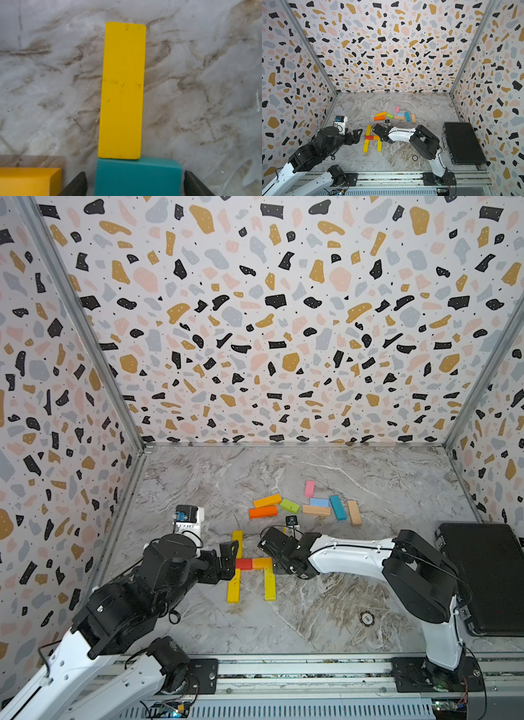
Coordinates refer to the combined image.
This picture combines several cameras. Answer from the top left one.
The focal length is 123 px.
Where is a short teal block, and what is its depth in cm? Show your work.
Pixel: (138, 184)
Opposite edges: (95, 178), (180, 185)
Apparent size = √((180 - 95)² + (185 - 178)²) = 85 px
True size ≈ 6.0 cm
Depth = focal length · true size / apparent size = 123 · 6.0 / 85 = 8.7 cm
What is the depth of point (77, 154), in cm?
9.9
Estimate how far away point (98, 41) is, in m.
0.102
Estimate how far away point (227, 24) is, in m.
0.106
